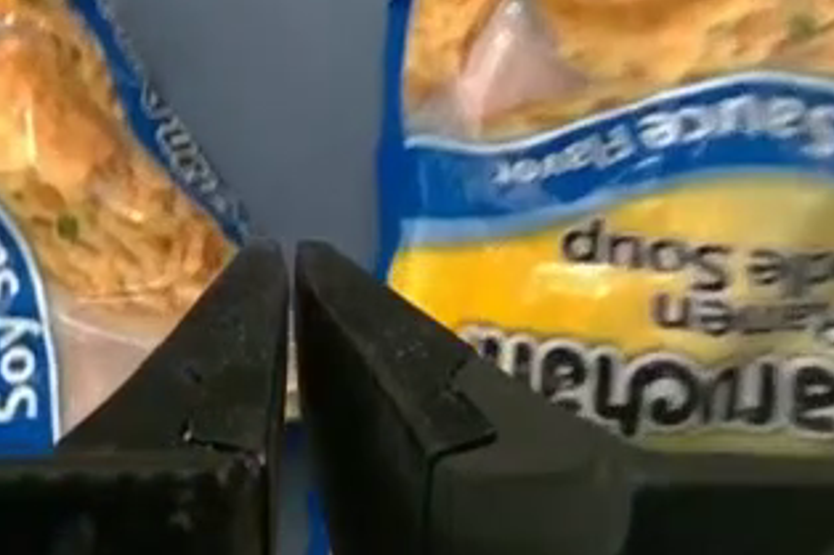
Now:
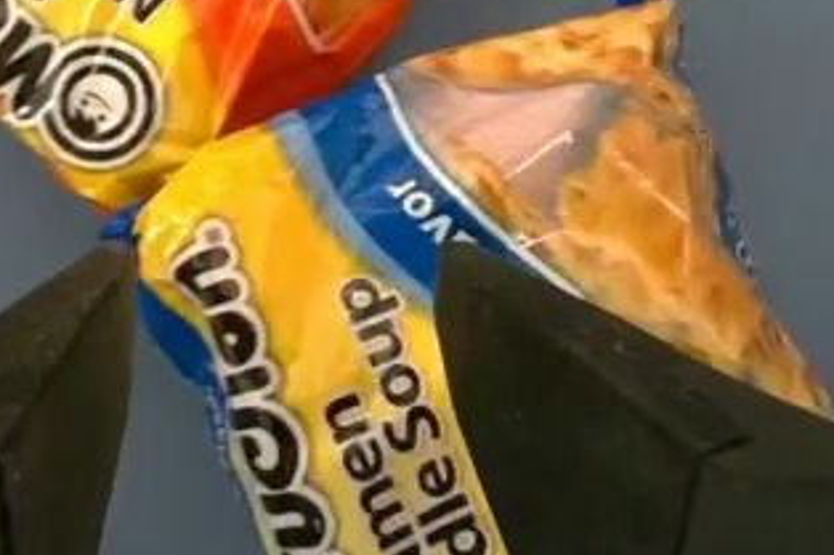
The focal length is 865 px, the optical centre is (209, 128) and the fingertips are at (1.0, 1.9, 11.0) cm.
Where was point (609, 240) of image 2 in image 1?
out of view
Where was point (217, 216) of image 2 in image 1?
out of view
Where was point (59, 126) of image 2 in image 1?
out of view
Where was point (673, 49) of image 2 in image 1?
out of view
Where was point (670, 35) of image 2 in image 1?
out of view
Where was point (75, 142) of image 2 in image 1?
out of view
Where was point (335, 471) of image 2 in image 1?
out of view
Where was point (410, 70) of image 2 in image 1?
out of view
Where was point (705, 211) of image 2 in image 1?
[70, 92]
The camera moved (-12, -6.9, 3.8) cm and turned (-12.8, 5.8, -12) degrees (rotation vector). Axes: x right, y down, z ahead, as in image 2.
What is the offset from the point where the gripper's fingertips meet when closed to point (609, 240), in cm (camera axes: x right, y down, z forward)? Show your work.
In image 1: out of view, so can't triangulate
Estimated depth ~ 13.5 cm
Right of the camera = (x - centre x) * depth / focal length = (609 - 209) * 13.5 / 865 = 6.2 cm
Down from the camera = (y - centre y) * depth / focal length = (240 - 128) * 13.5 / 865 = 1.7 cm
Offset = (right, down, depth) - fingertips = (6.2, 1.7, 13.5) - (1.0, 1.9, 11.0) = (5.2, -0.2, 2.5) cm
Is that point where the fingertips would close? no
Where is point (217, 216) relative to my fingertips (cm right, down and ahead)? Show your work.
In image 1: out of view, so can't triangulate
Estimated depth ~ 13.9 cm
Right of the camera = (x - centre x) * depth / focal length = (217 - 209) * 13.9 / 865 = 0.1 cm
Down from the camera = (y - centre y) * depth / focal length = (216 - 128) * 13.9 / 865 = 1.4 cm
Offset = (right, down, depth) - fingertips = (0.1, 1.4, 13.9) - (1.0, 1.9, 11.0) = (-0.9, -0.5, 2.9) cm
Is that point where the fingertips would close? no
